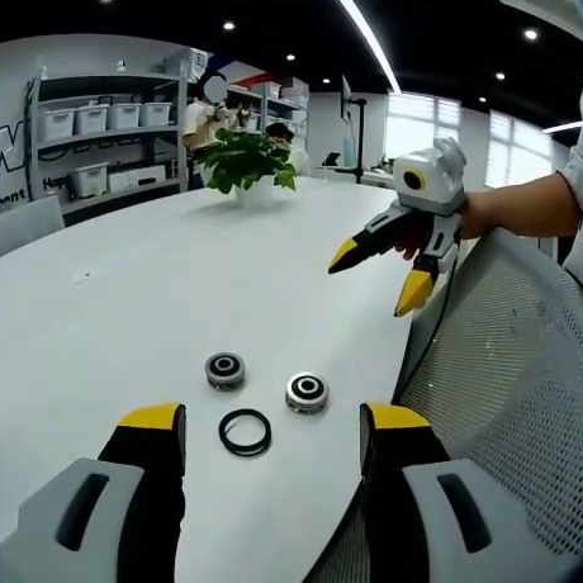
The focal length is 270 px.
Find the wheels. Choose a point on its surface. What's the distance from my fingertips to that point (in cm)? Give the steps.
Where the fingertips would meet: pixel (292, 409), depth ≈ 11.6 cm
Wheels: pixel (224, 371), depth ≈ 25.4 cm
Forward = object depth - fingertip depth = 25.4 - 11.6 = 13.8 cm
Right of the fingertips ≈ -6.3 cm
Down from the fingertips ≈ 3.0 cm
Total distance = √(forward² + right² + down²) = √(13.8² + (-6.3)² + 3.0²) = 15.5 cm
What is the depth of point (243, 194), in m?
0.923
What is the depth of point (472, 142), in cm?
372.5
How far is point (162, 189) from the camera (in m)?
2.584
